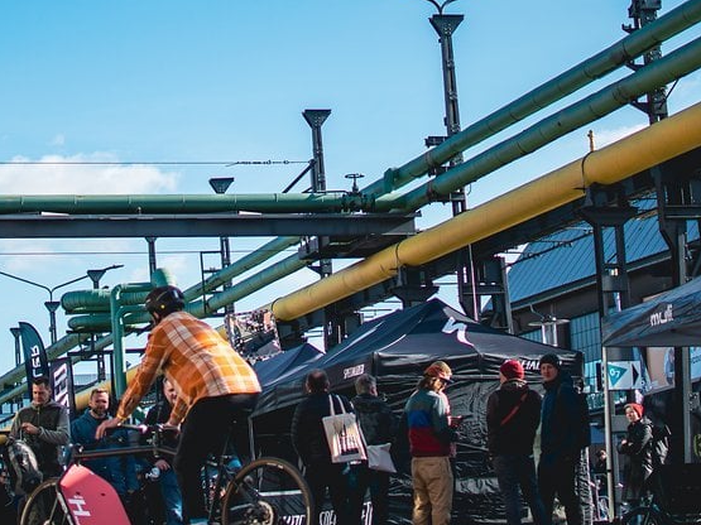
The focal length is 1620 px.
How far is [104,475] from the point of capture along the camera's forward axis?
1138 cm

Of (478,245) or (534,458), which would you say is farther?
(478,245)

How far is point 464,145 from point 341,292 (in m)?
6.98

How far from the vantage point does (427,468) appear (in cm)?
1506

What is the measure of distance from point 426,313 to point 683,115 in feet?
17.1

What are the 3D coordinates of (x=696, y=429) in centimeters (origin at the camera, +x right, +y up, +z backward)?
(535, -259, -2534)

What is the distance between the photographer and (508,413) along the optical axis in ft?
48.9

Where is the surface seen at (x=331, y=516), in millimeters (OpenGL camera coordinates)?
(-209, -2797, -17784)

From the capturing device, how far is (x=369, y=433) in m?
15.9

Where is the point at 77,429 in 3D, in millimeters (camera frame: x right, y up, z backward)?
(-2714, -1666, -15989)

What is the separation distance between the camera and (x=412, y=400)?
1478 centimetres

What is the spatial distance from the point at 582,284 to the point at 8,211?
96.7ft

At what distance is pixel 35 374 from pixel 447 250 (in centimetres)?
958

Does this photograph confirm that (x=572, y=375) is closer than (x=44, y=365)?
Yes

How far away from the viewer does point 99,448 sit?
9.74 metres

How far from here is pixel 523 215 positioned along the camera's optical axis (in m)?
26.2

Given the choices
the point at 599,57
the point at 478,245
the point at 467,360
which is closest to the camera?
the point at 467,360

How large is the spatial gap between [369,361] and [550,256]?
4914 centimetres

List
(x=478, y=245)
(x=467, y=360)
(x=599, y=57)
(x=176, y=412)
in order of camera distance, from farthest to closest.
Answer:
(x=478, y=245) → (x=599, y=57) → (x=467, y=360) → (x=176, y=412)

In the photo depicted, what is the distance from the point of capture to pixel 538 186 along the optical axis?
2540 centimetres

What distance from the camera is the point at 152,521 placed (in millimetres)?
15674

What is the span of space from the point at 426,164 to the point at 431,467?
15876 mm

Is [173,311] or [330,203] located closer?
[173,311]
